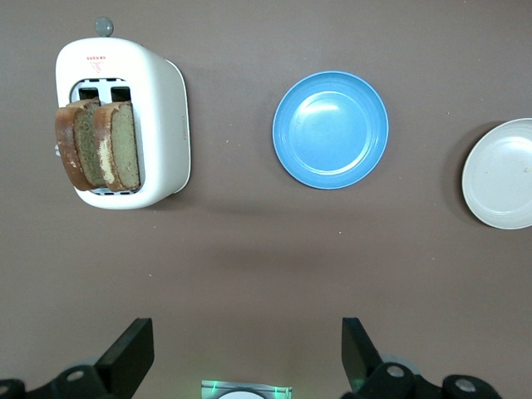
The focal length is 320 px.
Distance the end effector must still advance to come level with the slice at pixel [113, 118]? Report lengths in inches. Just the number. 8.1
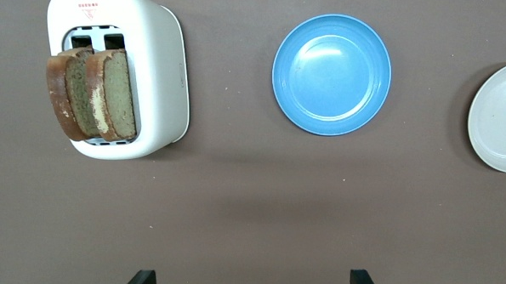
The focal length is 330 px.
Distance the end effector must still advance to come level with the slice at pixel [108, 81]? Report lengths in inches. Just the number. 8.2
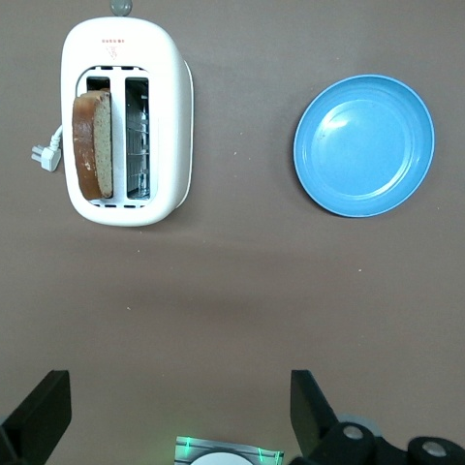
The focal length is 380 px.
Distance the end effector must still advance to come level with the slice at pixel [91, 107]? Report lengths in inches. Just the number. 7.5
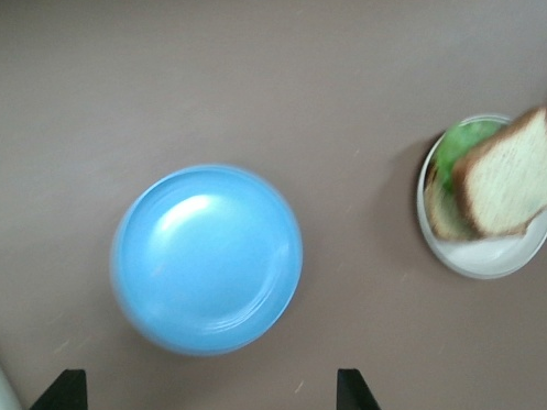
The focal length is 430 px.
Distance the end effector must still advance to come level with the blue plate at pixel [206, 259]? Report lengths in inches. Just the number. 12.0
